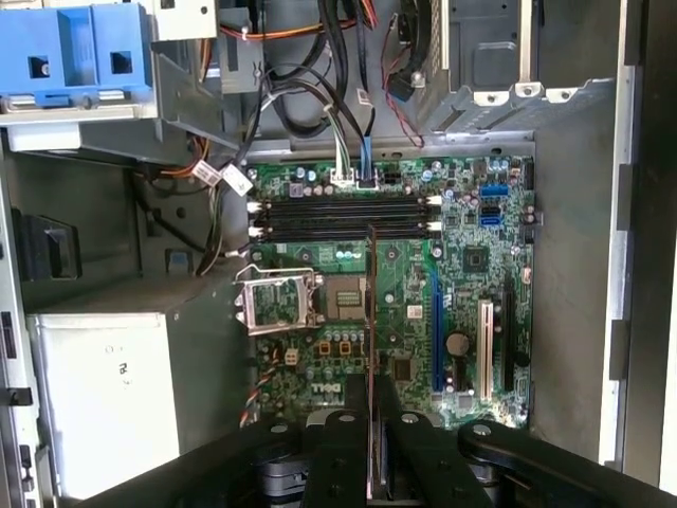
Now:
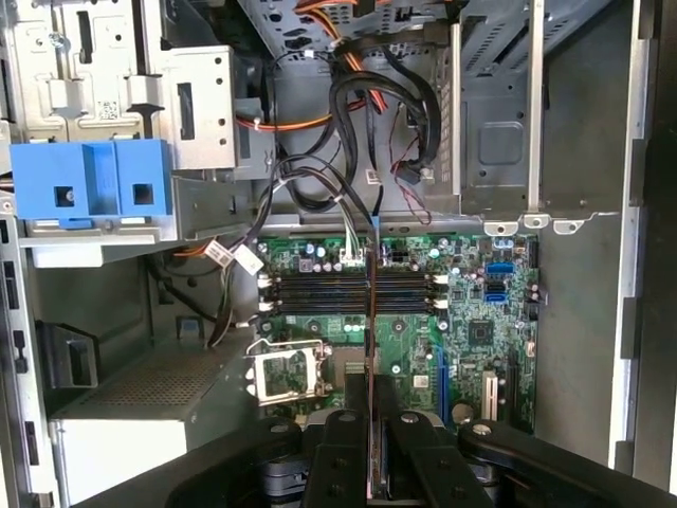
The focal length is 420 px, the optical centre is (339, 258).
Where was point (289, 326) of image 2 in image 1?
[279, 255]
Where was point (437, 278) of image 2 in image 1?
[430, 199]
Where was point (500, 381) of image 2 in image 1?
[496, 308]
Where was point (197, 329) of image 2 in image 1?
[186, 262]
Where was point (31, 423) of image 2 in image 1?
[7, 314]
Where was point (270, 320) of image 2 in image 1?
[260, 248]
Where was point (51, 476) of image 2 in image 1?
[29, 372]
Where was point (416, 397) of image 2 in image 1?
[409, 328]
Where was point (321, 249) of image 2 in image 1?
[311, 173]
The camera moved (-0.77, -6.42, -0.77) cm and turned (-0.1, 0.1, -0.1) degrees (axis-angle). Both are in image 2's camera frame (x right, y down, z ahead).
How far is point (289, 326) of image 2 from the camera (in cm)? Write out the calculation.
Same point in image 1: (279, 255)
Lens distortion: small
Without the rotation = (279, 255) rotated by (0.1, -0.1, 0.1) degrees = (278, 254)
Parallax in y = 254 - 326 = -72 px
Pixels from centre = 254 - 258 = -4 px
Depth = (focal length * move down - pixels from centre * move ahead) / parallax = (420 * (-6.42) - (-4) * (-0.77)) / (-72) = (-2696.4 - 3.08) / (-72) = -2699.48 / (-72) = 37.5 cm
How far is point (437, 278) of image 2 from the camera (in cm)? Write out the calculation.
Same point in image 1: (430, 199)
Lens distortion: small
Without the rotation = (430, 199) rotated by (0.1, -0.1, 0.1) degrees = (429, 198)
Parallax in y = 198 - 278 = -80 px
Pixels from centre = 198 - 258 = -60 px
Depth = (focal length * move down - pixels from centre * move ahead) / parallax = (420 * (-6.42) - (-60) * (-0.77)) / (-80) = (-2696.4 - 46.2) / (-80) = -2742.6 / (-80) = 34.3 cm
